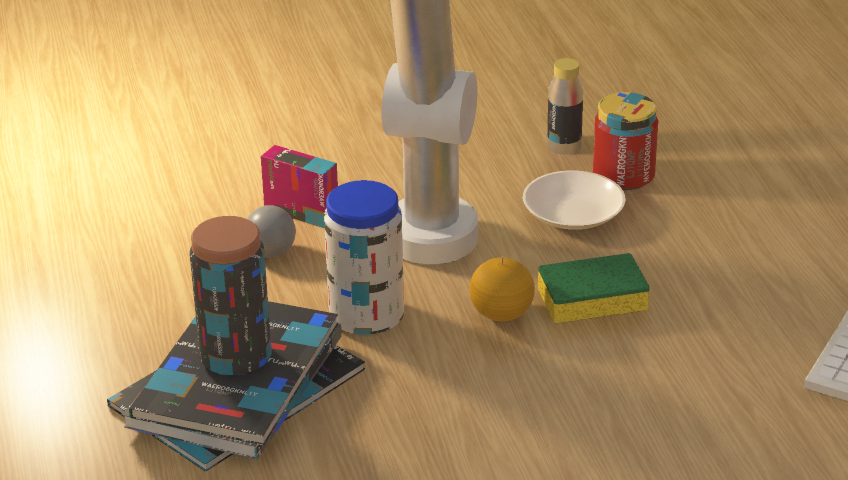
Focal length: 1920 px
Tell me the distance between the sponge at pixel (593, 288) and the bottle at pixel (565, 108). A rough figure will do. Answer in a sentence. Answer: As the crow flies, the sponge at pixel (593, 288) to the bottle at pixel (565, 108) is 0.3 metres.
Who's farther from the camera here, the bowl at pixel (574, 199) or the book at pixel (236, 397)? Answer in a sentence. Answer: As for the bowl at pixel (574, 199) and the book at pixel (236, 397), the farther away is the bowl.
does the camera sit more than 1 metre from the bottle at pixel (565, 108)
Write 1 for yes and 0 for no. Answer: 1
Let me know the depth of the sponge at pixel (593, 288). A rough figure will do. Answer in a sentence. Answer: The photo places the sponge at pixel (593, 288) at a depth of 2.1 metres.
How far is the bowl at pixel (574, 199) to the book at pixel (236, 397)? A rough figure will do. Answer in a sentence. Answer: The distance separating the bowl at pixel (574, 199) and the book at pixel (236, 397) is roughly 0.6 metres.
